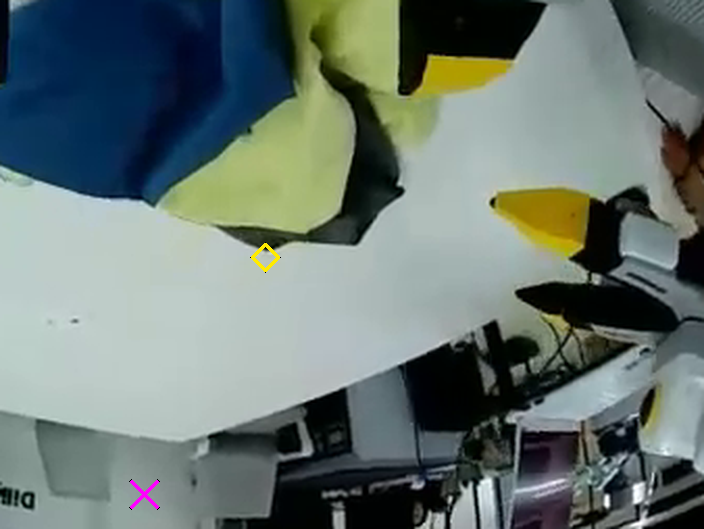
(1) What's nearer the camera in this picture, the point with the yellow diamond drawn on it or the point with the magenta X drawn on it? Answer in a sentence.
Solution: Looking at the point with the yellow diamond drawn on it and the point with the magenta X drawn on it, what sits nearer the lens is the point with the yellow diamond drawn on it.
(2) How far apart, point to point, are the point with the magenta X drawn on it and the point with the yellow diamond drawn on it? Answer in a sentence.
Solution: From the point with the magenta X drawn on it to the point with the yellow diamond drawn on it it is 2.319m.
